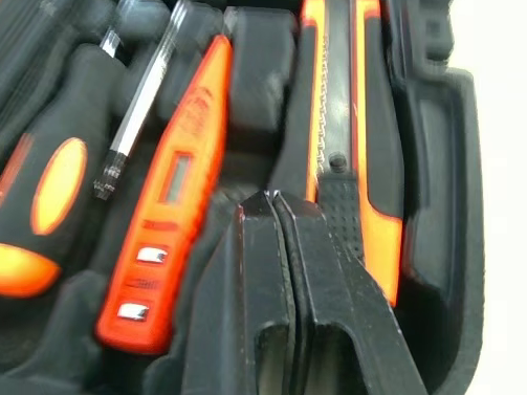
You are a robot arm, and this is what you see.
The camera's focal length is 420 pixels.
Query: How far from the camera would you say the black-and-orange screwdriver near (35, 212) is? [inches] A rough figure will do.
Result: That's 4 inches.
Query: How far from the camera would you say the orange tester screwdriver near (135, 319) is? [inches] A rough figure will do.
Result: That's 4 inches.
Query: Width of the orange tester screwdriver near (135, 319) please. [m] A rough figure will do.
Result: I'd put it at 0.02 meters.
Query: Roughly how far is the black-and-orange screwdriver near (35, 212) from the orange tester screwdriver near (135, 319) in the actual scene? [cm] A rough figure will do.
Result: About 4 centimeters.
